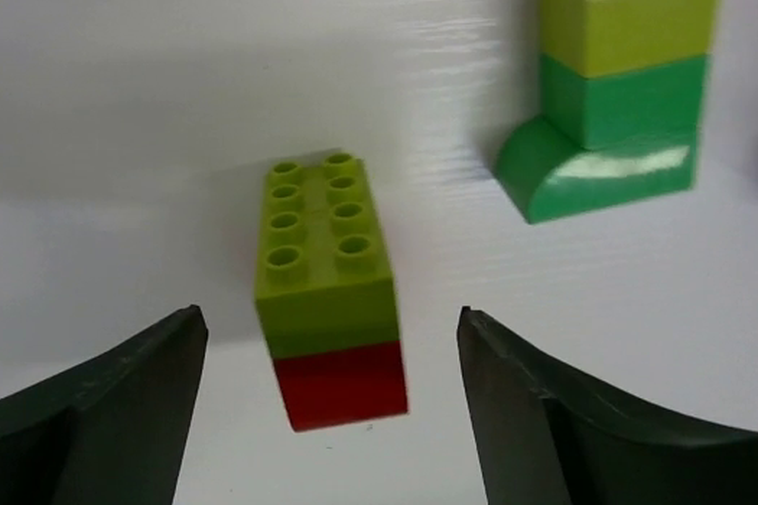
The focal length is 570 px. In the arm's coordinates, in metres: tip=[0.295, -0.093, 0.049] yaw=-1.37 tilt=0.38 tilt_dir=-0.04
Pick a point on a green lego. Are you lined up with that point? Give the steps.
Green lego: pixel (325, 283)
Spot straight below the gripper: (329, 319)
Error right in the picture ~ -0.001 m
Error up in the picture ~ 0.022 m
Picture right, in the arm's axes = (cos(yaw), sin(yaw)) = (cos(-1.37), sin(-1.37)) = (0.199, -0.980)
Picture up, in the arm's axes = (-sin(yaw), cos(yaw)) = (0.980, 0.199)
Move = error right * picture right + error up * picture up = -0.001 * (0.199, -0.980) + 0.022 * (0.980, 0.199) = (0.021, 0.005) m
Target = tip + move = (0.295, -0.093) + (0.021, 0.005) = (0.316, -0.088) m
Distance to move = sqrt(0.021**2 + 0.005**2) = 0.022 m
Lined up (within 0.02 m)? 0.022 >= 0.02, so no
